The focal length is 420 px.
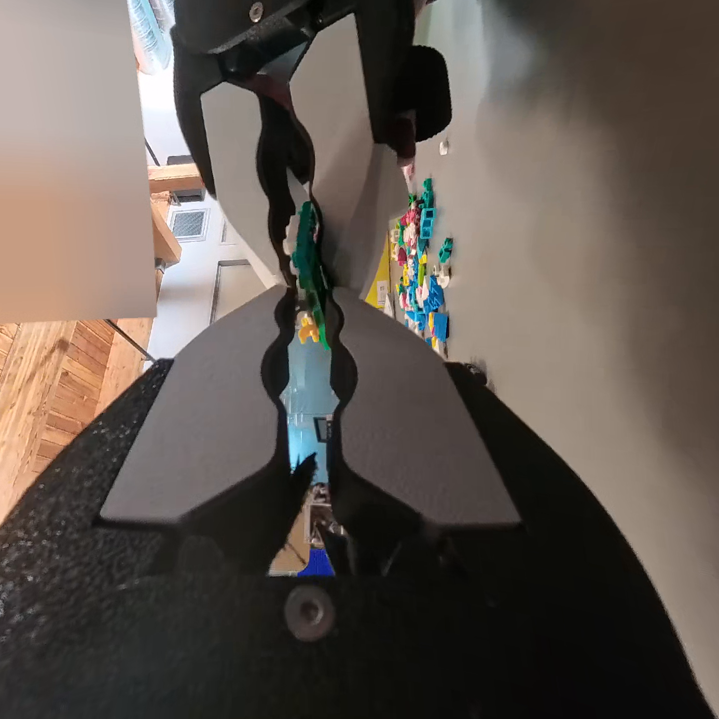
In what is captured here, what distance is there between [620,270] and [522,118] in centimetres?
7.5

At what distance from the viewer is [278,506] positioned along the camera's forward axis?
0.08m

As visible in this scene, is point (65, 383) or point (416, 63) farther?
point (65, 383)

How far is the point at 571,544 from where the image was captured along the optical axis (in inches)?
2.67

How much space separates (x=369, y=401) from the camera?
0.09 metres

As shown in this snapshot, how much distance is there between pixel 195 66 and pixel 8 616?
17.0cm

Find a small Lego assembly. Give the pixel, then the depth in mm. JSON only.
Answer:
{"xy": [309, 254], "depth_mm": 131}

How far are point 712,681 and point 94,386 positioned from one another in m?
4.85

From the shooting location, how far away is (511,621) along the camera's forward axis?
55 millimetres

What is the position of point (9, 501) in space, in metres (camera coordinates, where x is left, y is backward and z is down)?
(2.331, -2.583, 0.937)

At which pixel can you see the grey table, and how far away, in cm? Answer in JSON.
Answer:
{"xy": [589, 201], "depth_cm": 11.0}

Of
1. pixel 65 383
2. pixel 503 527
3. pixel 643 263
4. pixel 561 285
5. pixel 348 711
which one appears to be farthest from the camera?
pixel 65 383

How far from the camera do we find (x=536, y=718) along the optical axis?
0.05 m

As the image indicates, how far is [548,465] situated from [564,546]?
0.01m

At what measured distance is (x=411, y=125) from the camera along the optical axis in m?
0.14

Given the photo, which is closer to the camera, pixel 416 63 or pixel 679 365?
pixel 679 365

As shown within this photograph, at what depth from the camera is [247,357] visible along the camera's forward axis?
9.4 centimetres

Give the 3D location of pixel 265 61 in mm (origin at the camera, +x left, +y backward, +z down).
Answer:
(36, -146, -114)

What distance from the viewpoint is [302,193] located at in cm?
17.5
